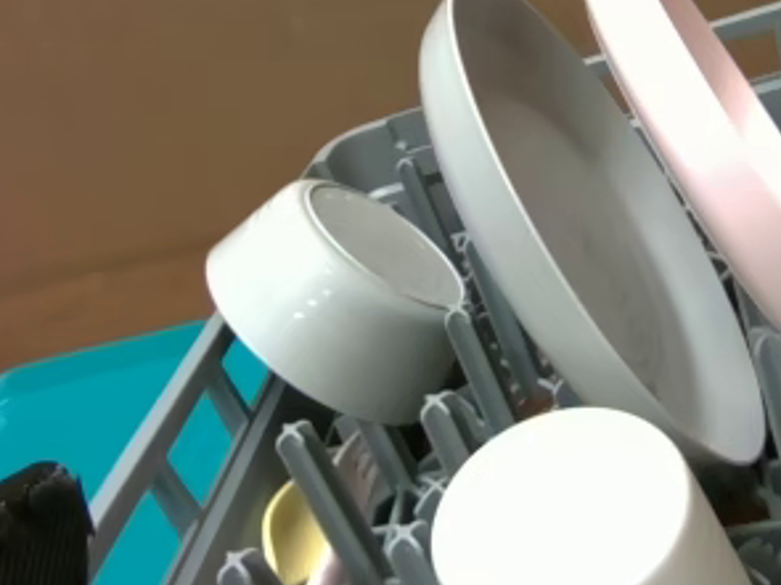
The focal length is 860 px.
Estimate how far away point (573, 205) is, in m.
0.320
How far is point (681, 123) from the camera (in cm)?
22.2
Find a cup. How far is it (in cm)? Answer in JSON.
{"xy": [573, 533], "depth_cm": 16.5}
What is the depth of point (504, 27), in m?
0.312
